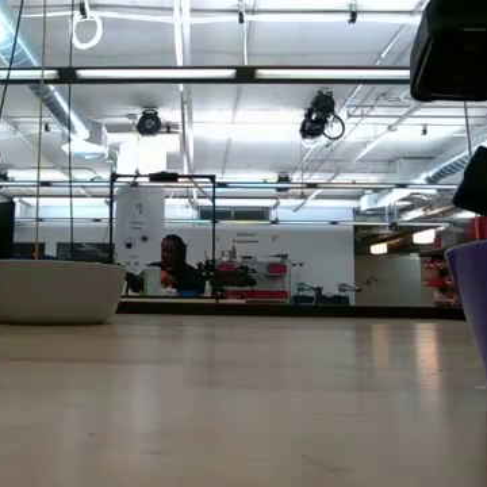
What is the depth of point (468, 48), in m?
0.228
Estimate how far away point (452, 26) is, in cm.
21.9
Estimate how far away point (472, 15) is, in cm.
22.0
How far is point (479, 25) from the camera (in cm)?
21.6
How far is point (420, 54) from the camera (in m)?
0.240
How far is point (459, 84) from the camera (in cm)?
24.7
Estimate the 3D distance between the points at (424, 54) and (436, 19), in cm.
1.7
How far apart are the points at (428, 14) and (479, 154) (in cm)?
8.1
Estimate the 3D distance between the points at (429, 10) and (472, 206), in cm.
12.8
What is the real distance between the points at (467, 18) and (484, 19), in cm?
0.8
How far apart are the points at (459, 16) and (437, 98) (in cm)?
4.7
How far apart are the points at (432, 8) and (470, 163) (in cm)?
9.4
